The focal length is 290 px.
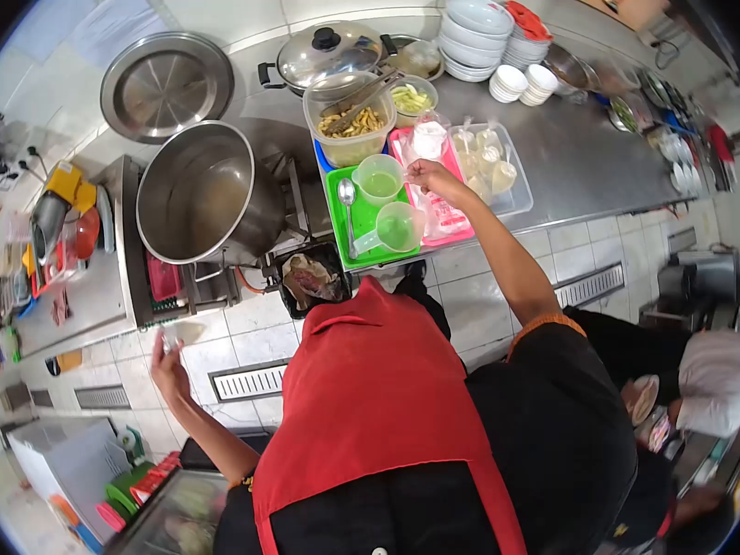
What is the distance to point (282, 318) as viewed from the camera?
1.536 m

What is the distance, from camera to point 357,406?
0.855 feet

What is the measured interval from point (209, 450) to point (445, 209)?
0.699m

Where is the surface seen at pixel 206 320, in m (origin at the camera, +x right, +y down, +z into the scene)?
(-0.981, 0.247, 1.490)

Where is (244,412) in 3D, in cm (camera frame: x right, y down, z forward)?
(-76.0, 80.7, 145.5)

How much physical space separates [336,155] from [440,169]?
218 mm

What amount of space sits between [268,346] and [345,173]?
121.2cm

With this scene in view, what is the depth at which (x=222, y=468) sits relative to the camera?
382 mm

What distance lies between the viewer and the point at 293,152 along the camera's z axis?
3.602ft

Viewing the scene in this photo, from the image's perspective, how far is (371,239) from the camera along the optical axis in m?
0.548

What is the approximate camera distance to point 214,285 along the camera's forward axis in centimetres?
132.6

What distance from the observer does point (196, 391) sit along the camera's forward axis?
5.006 ft

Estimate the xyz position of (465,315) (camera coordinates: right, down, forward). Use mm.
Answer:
(544, 213, 1555)

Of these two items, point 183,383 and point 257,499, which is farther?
point 183,383

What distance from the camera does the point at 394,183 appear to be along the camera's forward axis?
0.615 m

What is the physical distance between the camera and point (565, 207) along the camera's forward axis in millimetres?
679

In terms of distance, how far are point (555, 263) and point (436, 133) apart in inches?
57.90

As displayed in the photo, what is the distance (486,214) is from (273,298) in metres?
1.314

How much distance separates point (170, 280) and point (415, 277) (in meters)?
1.106
